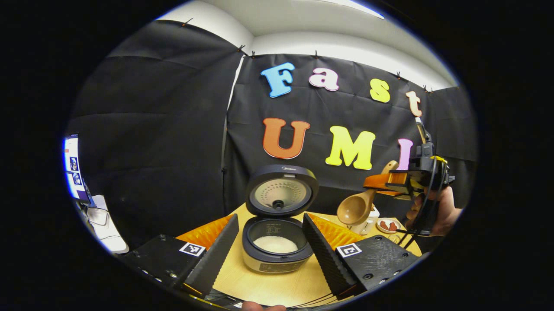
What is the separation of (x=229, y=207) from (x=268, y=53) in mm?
1528

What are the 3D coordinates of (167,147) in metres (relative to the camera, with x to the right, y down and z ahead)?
(-0.597, -0.057, 0.580)

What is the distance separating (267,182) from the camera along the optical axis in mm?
365

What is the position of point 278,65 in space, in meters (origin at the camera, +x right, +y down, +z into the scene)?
(0.015, -0.816, 0.864)

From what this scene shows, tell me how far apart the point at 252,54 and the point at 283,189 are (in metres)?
1.272

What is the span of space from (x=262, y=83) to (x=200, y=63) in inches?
19.69

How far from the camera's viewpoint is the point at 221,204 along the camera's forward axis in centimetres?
101.1

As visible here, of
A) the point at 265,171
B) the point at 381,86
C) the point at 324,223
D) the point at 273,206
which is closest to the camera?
the point at 324,223

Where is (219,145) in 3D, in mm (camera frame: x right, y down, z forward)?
(-407, -92, 926)

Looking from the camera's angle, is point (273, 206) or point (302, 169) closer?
point (302, 169)

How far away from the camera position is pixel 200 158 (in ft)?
2.624

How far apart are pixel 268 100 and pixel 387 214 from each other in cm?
128.4

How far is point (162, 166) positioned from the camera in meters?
0.566

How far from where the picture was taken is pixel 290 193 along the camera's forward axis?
412 millimetres

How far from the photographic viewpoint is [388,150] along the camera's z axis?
743 millimetres

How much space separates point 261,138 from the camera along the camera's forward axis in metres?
0.930

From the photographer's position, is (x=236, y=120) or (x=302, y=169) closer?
(x=302, y=169)

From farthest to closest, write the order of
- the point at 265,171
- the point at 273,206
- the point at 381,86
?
the point at 381,86 → the point at 273,206 → the point at 265,171

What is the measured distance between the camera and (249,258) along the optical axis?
266 mm

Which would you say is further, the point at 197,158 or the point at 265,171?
the point at 197,158

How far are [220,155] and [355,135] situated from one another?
95.5 centimetres

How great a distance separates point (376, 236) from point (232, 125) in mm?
1013

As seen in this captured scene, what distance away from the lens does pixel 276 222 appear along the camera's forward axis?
443mm
